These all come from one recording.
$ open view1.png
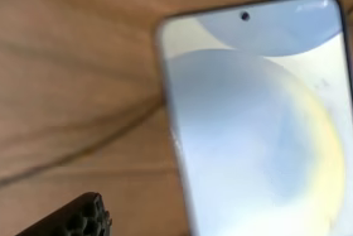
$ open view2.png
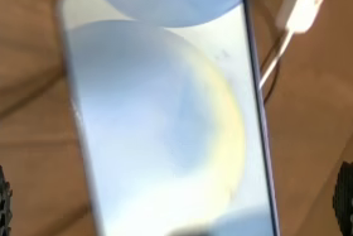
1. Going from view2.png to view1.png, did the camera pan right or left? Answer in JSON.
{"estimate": "left"}
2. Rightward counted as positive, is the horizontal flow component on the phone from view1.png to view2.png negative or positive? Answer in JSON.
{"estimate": "negative"}
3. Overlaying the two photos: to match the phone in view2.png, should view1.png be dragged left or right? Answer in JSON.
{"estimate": "left"}
